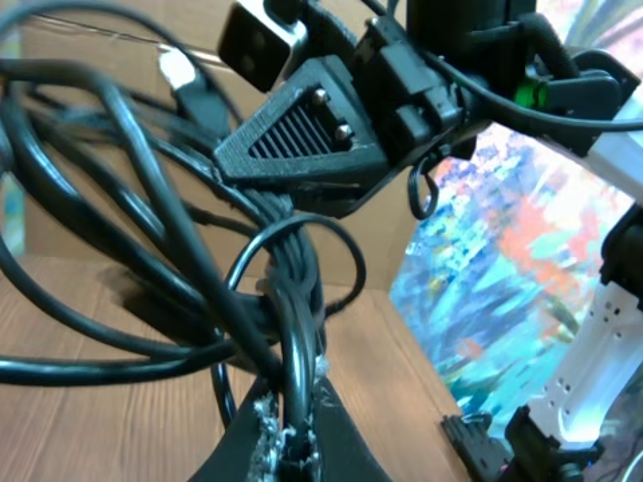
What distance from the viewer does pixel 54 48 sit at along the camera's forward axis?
0.687 metres

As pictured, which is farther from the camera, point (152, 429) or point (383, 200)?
point (383, 200)

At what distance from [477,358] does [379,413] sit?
2.373 feet

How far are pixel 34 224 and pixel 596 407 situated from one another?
0.939 m

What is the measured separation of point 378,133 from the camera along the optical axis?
0.209 metres

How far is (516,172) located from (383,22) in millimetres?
942

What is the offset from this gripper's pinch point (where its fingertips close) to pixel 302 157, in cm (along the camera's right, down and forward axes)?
(-0.3, -7.1, 9.9)

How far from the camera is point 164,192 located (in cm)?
9.8

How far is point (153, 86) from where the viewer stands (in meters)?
0.751

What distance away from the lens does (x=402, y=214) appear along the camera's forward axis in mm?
1008

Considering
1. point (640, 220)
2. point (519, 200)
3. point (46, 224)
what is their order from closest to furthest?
point (640, 220) < point (46, 224) < point (519, 200)

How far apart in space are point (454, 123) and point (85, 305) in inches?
29.31

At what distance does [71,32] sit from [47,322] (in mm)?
473

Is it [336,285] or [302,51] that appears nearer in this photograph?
[302,51]

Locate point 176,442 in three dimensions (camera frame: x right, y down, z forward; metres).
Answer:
(-0.191, 0.264, 0.560)

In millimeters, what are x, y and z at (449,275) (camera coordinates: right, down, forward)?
(330, 89, 1146)

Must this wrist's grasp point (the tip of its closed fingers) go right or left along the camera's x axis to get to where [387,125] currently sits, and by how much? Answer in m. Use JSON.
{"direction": "right", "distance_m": 0.036}

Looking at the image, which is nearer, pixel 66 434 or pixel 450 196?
pixel 66 434

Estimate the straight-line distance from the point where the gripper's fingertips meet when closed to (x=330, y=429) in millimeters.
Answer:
29

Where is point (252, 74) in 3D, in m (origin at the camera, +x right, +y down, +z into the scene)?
(-0.041, -0.098, 0.253)

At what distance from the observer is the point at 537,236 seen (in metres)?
1.148

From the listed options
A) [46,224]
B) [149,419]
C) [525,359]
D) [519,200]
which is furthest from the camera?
[525,359]

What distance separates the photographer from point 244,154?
18.5 centimetres

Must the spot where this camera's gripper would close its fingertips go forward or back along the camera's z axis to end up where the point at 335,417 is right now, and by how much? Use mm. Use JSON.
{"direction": "back", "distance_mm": 24}

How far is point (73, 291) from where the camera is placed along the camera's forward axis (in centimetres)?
77.2

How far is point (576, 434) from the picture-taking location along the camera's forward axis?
484 millimetres

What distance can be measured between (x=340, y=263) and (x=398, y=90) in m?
0.831
